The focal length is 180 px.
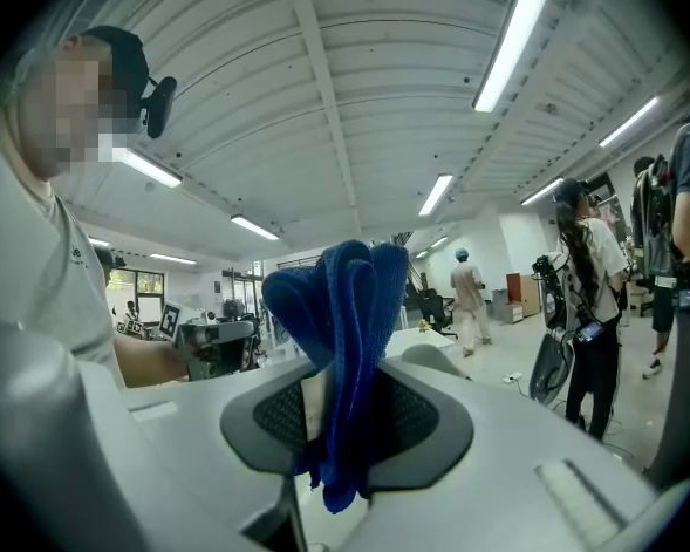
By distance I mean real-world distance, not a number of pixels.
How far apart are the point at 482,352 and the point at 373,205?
3250 mm

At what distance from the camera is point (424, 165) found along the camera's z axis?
7.361ft

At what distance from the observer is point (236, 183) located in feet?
6.640

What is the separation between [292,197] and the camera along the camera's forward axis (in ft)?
8.808

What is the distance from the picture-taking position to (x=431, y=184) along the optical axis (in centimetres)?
277.1

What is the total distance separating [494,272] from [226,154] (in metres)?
5.645

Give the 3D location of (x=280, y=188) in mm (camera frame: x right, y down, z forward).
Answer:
(-959, -1294, 2370)

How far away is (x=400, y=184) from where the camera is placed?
2.718 meters

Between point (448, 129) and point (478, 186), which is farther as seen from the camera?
point (478, 186)

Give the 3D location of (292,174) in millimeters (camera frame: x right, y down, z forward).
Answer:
(-715, -1364, 2125)

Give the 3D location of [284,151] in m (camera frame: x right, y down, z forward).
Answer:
(-0.709, -1.419, 1.719)

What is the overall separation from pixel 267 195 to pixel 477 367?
3.854m

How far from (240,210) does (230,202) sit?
1.000ft

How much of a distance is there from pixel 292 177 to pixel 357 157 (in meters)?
0.927

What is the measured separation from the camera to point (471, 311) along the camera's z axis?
7.707 ft

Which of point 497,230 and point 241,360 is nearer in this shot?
point 241,360

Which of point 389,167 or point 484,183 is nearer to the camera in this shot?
point 389,167

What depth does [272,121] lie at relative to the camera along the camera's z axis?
1285 millimetres

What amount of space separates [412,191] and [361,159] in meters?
1.407

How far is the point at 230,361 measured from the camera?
0.850 feet

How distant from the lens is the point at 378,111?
1.345 metres

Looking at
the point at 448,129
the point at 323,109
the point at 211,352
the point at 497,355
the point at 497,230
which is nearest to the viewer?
the point at 211,352

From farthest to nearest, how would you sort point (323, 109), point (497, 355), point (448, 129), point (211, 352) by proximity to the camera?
point (497, 355) > point (448, 129) > point (323, 109) > point (211, 352)
